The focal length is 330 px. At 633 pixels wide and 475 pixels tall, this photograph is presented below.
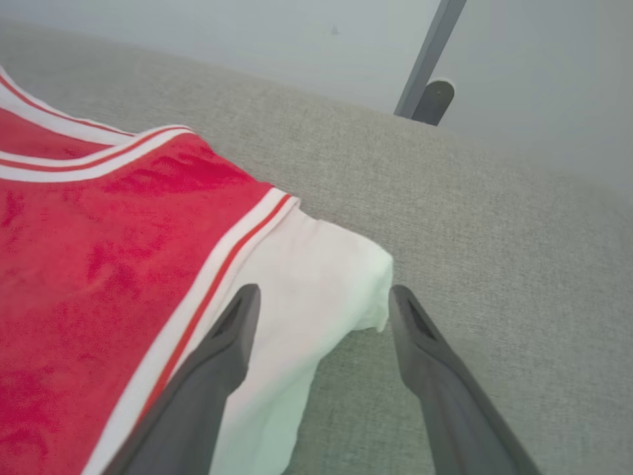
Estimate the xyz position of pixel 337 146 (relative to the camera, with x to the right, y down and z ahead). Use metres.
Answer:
(0.016, -0.068, 0.242)

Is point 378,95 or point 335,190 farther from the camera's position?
point 378,95

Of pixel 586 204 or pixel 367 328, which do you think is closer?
pixel 367 328

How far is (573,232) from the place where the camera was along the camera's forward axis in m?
0.244

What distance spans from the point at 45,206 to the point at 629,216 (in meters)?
0.424

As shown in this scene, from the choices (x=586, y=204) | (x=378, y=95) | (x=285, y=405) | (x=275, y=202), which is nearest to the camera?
(x=285, y=405)

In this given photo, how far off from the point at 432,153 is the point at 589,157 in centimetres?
40.6

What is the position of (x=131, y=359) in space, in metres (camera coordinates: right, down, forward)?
(-0.085, 0.056, 0.148)

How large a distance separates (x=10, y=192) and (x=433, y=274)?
0.256 meters

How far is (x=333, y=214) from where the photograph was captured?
0.212 m

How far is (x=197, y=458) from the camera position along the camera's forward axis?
0.062 m

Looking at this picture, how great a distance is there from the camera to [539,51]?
1.226 feet

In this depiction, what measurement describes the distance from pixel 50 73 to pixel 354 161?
23.4cm

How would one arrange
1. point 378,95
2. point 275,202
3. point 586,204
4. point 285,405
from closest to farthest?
point 285,405 < point 275,202 < point 586,204 < point 378,95

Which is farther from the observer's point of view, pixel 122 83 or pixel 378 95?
pixel 378 95

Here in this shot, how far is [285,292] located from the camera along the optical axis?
167 mm

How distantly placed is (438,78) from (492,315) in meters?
0.343

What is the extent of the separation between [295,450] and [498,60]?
0.460m

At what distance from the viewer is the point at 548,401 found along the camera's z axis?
181 mm

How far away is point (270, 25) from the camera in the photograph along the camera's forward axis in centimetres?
34.6

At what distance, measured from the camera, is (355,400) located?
16.5 cm

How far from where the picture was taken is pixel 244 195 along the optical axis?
20.1cm

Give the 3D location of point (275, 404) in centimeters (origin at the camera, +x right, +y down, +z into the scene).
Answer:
(-1.9, 7.7, 14.9)
